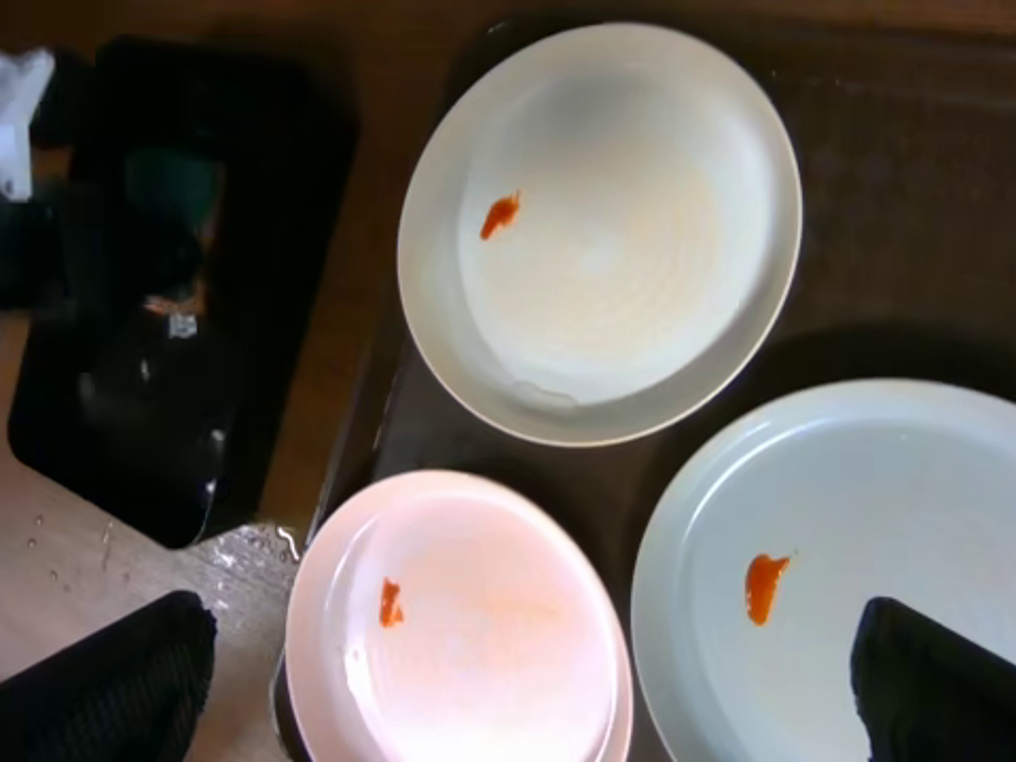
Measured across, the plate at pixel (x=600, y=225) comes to 192 mm.
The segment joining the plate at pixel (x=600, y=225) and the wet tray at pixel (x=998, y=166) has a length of 163 mm.
